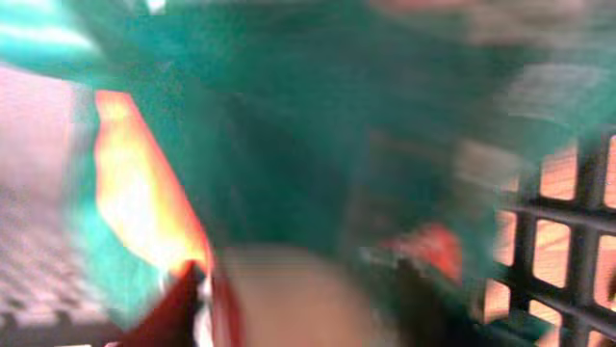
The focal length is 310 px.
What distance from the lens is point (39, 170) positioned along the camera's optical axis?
245mm

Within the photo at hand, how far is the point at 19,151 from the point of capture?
241 mm

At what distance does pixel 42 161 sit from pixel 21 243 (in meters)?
0.069

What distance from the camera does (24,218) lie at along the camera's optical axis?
0.811 feet

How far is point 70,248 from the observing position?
255 mm

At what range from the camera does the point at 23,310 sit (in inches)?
9.96

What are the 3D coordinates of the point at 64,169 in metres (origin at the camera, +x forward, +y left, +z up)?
(0.247, 0.193, 0.002)

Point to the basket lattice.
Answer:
[577,260]

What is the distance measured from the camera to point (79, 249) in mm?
256

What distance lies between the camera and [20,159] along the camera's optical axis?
242 mm

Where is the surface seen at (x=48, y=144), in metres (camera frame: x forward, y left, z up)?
(0.244, 0.202, 0.022)

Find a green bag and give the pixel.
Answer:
(290, 126)

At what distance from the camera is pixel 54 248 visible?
0.254 metres
